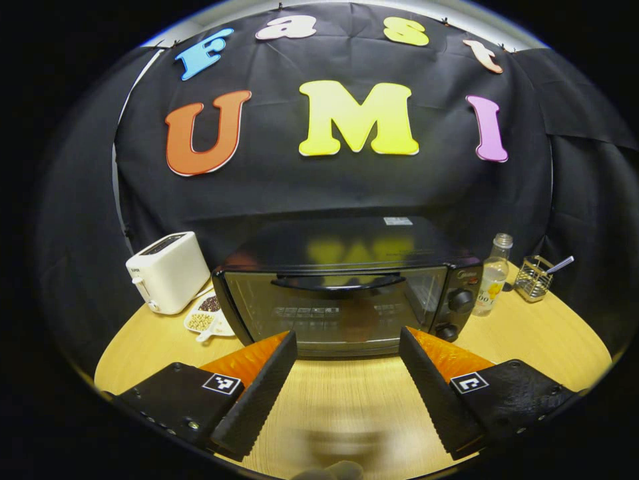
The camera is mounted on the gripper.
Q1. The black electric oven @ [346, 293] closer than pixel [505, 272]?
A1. yes

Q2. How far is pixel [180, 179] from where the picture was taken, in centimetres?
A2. 55.1 cm

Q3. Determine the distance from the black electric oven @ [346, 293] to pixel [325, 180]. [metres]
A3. 0.445 m

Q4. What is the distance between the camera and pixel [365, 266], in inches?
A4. 8.6 in

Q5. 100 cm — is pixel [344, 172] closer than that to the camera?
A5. yes

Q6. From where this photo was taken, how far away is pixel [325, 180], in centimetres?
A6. 57.4 cm

